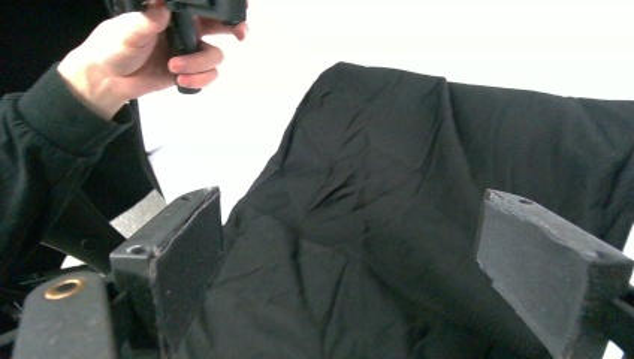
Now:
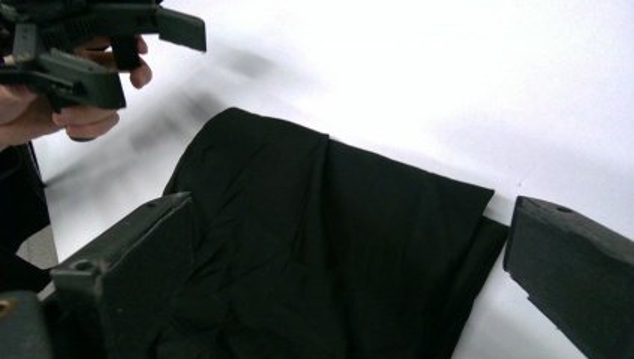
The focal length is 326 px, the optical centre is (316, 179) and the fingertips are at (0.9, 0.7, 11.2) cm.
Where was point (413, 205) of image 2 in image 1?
[558, 122]
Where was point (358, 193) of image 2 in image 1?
[489, 122]
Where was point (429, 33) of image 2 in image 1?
out of view
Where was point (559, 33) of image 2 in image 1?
out of view
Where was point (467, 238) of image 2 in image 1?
[629, 142]
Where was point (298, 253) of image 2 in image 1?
[432, 175]
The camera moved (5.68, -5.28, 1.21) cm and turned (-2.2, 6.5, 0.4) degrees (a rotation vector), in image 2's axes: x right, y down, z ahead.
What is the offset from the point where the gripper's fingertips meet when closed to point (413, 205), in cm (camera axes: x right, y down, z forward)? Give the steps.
In image 1: (558, 122)
Lens distortion: small
Without the rotation = (558, 122) rotated by (2.2, -6.5, -0.4) degrees = (506, 112)
Shift in x = 506 - 413 = 93 px
Pixels from centre = 506 - 316 = 190 px
Depth = (focal length · move right - pixels from centre · move ahead) / shift = (326 · 5.68 - 190 · 1.21) / 93 = (1851.68 - 229.9) / 93 = 1621.78 / 93 = 17.4 cm
Right of the camera = (x - centre x) · depth / focal length = (413 - 316) · 17.4 / 326 = 5.2 cm
Down from the camera = (y - centre y) · depth / focal length = (205 - 179) · 17.4 / 326 = 1.4 cm
From the fingertips = (right, down, depth) - fingertips = (5.2, 1.4, 17.4) - (0.9, 0.7, 11.2) = (4.3, 0.7, 6.2) cm
Is that point where the fingertips would close? no
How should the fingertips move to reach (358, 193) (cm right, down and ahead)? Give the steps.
In image 1: (489, 122)
Lens distortion: small
Without the rotation = (489, 122) rotated by (2.2, -6.5, -0.4) degrees = (445, 111)
Shift in x = 445 - 358 = 87 px
Pixels from centre = 445 - 316 = 129 px
Depth = (focal length · move right - pixels from centre · move ahead) / shift = (326 · 5.68 - 129 · 1.21) / 87 = (1851.68 - 156.09) / 87 = 1695.59 / 87 = 19.5 cm
Right of the camera = (x - centre x) · depth / focal length = (358 - 316) · 19.5 / 326 = 2.5 cm
Down from the camera = (y - centre y) · depth / focal length = (193 - 179) · 19.5 / 326 = 0.8 cm
From the fingertips = (right, down, depth) - fingertips = (2.5, 0.8, 19.5) - (0.9, 0.7, 11.2) = (1.6, 0.1, 8.3) cm
Is that point where the fingertips would close? no
